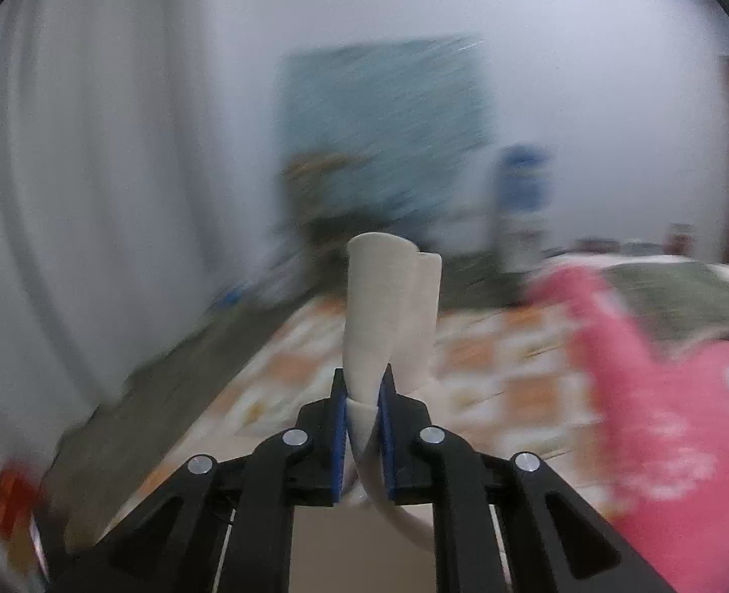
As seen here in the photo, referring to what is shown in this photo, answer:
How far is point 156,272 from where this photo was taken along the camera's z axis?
128.9 centimetres

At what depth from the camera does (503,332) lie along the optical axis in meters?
0.517

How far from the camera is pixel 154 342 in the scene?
1284 millimetres

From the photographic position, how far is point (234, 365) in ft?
4.154

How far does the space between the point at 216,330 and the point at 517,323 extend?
1.457 meters

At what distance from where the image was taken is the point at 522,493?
2.21 inches

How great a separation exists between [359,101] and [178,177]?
1.149m

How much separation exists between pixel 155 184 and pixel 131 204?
188 millimetres

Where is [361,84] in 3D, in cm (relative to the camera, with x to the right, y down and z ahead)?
(-1.0, -129.1, 158.0)

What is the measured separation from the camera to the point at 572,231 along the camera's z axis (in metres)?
1.617

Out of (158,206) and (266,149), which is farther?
(266,149)

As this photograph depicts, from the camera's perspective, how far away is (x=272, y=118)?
177.7 cm

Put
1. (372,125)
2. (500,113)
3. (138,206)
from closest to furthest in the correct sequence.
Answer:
(138,206) < (500,113) < (372,125)

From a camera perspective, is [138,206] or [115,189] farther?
[138,206]

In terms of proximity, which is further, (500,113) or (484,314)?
(500,113)

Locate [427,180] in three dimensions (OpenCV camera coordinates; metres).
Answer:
(0.386, -0.710, 1.792)

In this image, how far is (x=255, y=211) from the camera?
1.755 metres

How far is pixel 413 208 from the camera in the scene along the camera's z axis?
1877 millimetres

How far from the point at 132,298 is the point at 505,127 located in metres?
2.168

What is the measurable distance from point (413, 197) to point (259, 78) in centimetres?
127.8

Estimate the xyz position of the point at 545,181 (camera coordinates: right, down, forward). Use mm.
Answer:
(1075, -685, 1537)

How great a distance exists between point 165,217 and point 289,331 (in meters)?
1.219

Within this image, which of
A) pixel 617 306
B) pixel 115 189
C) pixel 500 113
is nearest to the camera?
pixel 617 306
